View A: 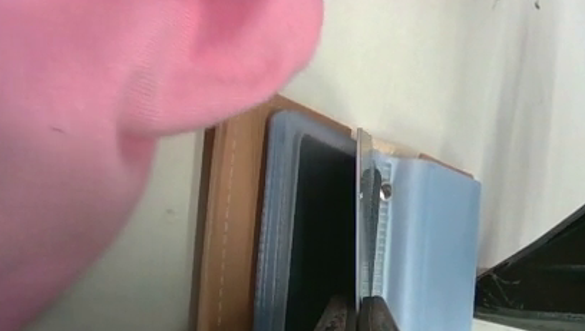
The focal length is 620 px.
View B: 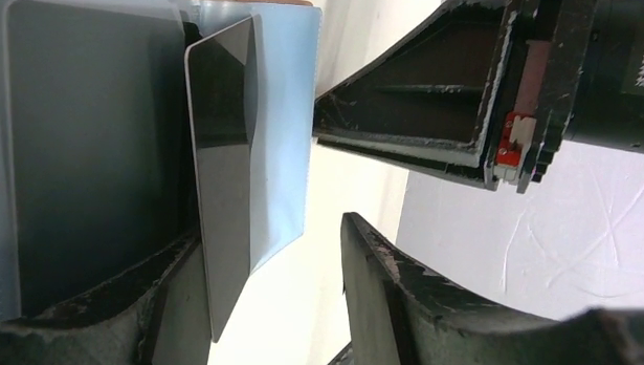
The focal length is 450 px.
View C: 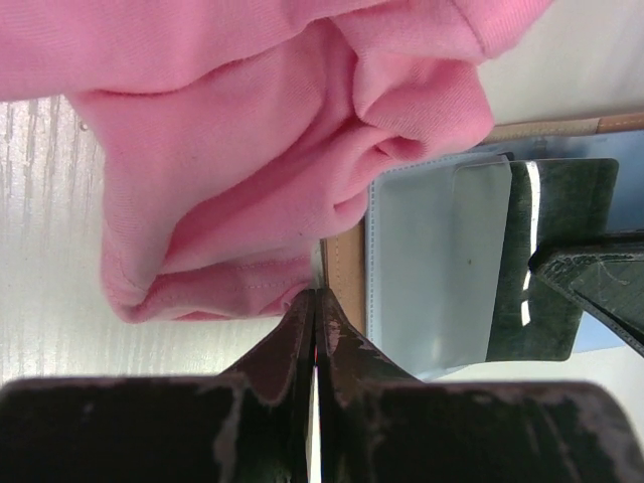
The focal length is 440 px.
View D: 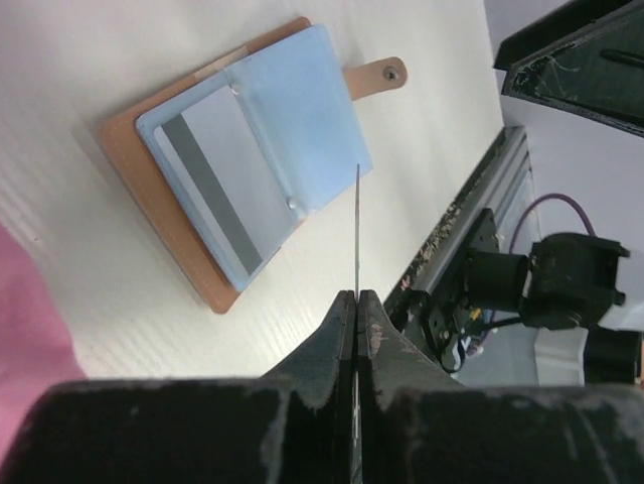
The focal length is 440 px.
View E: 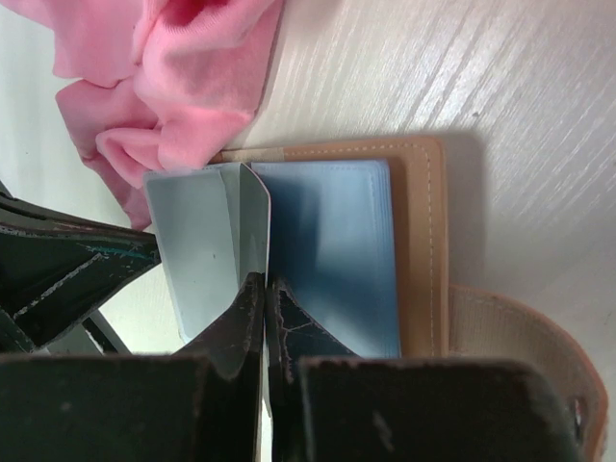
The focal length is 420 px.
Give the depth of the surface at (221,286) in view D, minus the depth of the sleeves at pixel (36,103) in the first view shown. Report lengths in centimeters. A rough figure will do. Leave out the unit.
13
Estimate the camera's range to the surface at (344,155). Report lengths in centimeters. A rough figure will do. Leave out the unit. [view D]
28
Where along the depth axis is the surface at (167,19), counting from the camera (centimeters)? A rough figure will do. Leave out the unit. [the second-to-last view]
21
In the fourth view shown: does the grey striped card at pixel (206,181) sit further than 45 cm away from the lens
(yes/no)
no
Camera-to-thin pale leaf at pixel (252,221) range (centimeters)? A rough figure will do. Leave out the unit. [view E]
17
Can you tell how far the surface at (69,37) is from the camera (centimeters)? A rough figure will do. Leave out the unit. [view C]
8
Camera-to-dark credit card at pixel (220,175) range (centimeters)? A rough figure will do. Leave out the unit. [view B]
12
